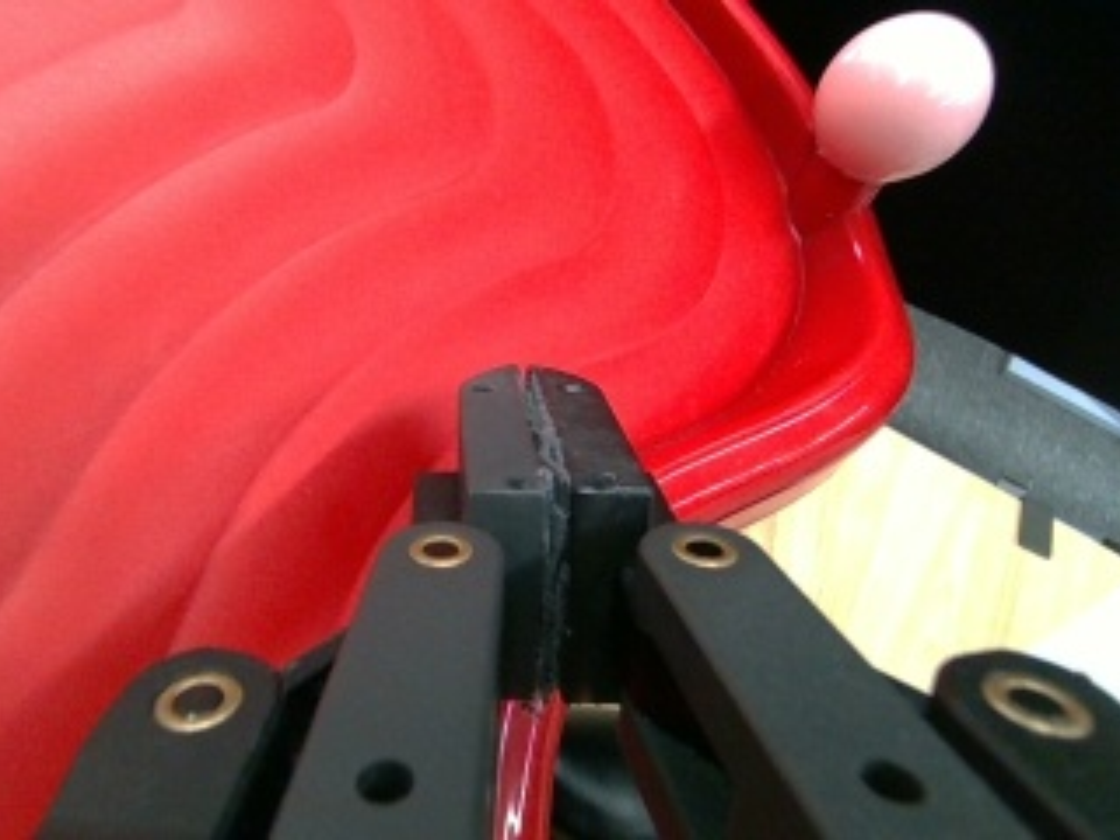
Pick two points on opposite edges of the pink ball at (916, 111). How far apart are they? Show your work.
Physical size ≈ 2.9 cm
Endpoints: (848, 43), (957, 152)
Apparent size = √((957 − 848)² + (152 − 43)²) = 154 px
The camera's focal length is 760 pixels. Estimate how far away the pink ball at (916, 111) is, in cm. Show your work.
Distance from the camera = focal length × physical size / apparent size = 760 × 2.9 / 154 = 14.3 cm
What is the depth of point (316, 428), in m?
0.113
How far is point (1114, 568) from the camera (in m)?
0.514
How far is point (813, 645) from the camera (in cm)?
6.1
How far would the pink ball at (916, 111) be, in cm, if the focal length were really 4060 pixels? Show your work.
Distance from the camera = focal length × physical size / apparent size = 4060 × 2.9 / 154 = 76.5 cm
